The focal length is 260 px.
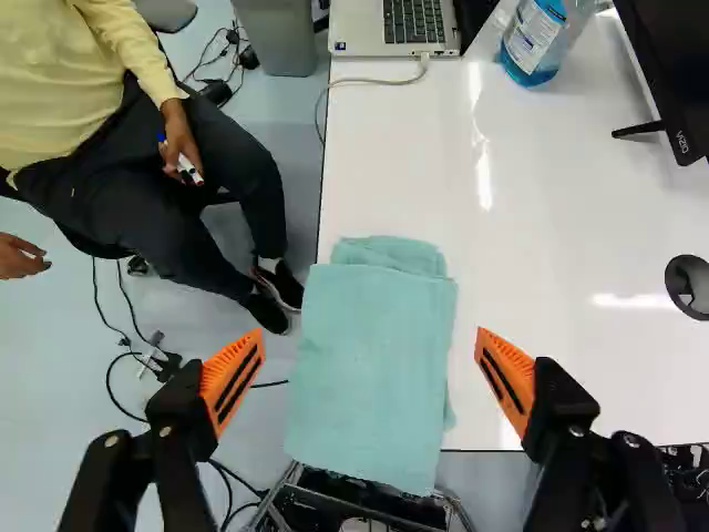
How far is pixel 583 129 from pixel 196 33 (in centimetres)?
219.5

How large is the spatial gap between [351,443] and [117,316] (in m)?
1.34

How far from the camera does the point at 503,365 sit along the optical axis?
14.1 cm

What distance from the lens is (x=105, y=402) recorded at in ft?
3.36

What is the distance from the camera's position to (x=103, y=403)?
1022mm

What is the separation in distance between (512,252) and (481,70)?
0.33m

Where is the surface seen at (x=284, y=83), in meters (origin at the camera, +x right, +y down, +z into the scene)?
(-0.441, -1.061, 1.445)

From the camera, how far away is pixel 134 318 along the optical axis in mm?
1114

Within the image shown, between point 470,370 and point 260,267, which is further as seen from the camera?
point 260,267

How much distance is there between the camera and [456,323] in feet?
1.07

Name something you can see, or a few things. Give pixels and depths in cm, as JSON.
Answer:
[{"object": "laptop", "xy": [410, 24], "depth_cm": 45.0}, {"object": "light green towel", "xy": [374, 354], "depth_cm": 30.3}, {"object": "marker", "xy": [189, 167], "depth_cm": 59.5}]

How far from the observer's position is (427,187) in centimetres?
37.9

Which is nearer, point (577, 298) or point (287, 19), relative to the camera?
point (577, 298)

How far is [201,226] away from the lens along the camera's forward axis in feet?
2.24

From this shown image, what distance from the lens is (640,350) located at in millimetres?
316

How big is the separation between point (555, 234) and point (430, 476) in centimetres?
33.6

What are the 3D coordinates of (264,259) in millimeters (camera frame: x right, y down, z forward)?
(-384, -64, 1017)

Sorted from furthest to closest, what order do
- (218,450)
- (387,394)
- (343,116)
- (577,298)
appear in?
(218,450)
(343,116)
(577,298)
(387,394)
